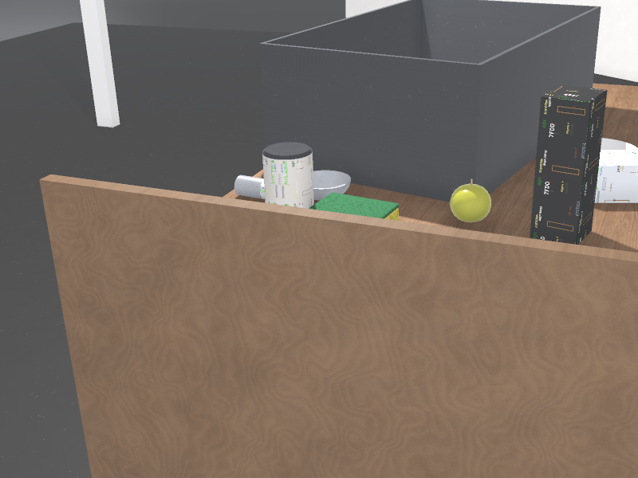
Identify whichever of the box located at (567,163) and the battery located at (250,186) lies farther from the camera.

The battery

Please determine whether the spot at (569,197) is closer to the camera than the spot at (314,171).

Yep

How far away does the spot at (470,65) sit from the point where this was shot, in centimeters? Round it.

Roughly 121 cm

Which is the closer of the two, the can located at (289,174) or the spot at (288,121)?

The can located at (289,174)

